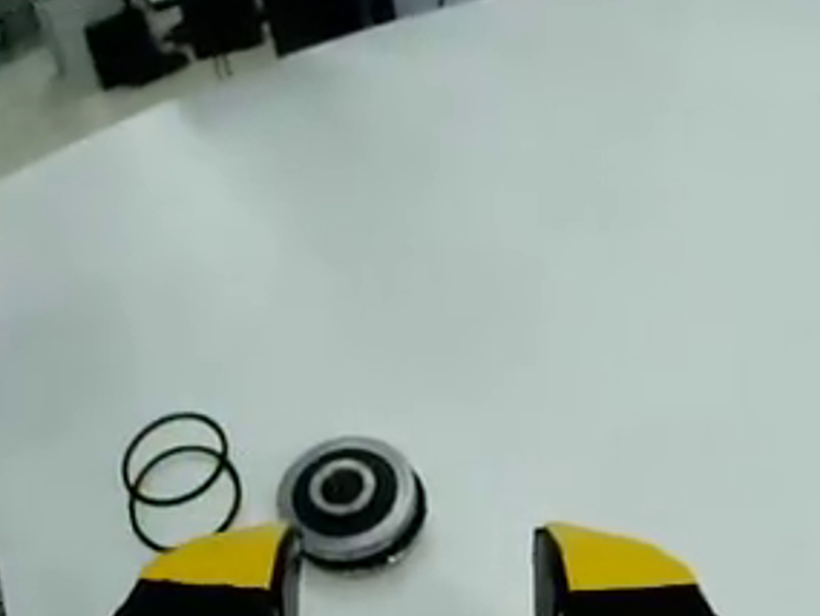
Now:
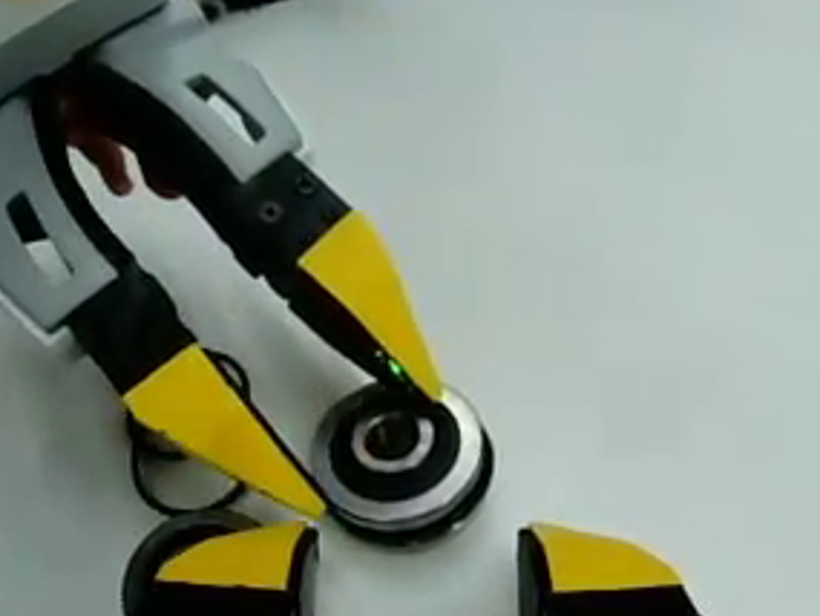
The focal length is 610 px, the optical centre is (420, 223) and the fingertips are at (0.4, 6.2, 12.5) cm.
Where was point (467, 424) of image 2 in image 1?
[403, 474]
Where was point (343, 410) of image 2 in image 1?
[304, 461]
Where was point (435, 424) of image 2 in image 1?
[377, 474]
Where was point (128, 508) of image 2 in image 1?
[124, 542]
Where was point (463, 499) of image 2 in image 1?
[401, 535]
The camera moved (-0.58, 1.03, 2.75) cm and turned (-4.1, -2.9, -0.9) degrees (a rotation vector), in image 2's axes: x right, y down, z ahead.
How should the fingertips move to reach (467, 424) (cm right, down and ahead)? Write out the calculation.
Same point in image 1: (403, 474)
Lens distortion: too large to triangulate
Depth by eye ≈ 13.4 cm
Right of the camera ≈ 1.1 cm
Down from the camera ≈ 4.6 cm
From the fingertips = (right, down, depth) − fingertips = (1.1, 4.6, 13.4) − (0.4, 6.2, 12.5) = (0.7, -1.6, 0.9) cm
If I closed now, would that point be between the fingertips? maybe
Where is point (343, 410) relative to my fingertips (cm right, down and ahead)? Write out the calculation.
Same point in image 1: (304, 461)
Lens distortion: too large to triangulate
Depth by eye ≈ 14.3 cm
Right of the camera ≈ -1.9 cm
Down from the camera ≈ 4.5 cm
From the fingertips = (right, down, depth) − fingertips = (-1.9, 4.5, 14.3) − (0.4, 6.2, 12.5) = (-2.3, -1.7, 1.8) cm
If I closed now, would that point be between the fingertips? no
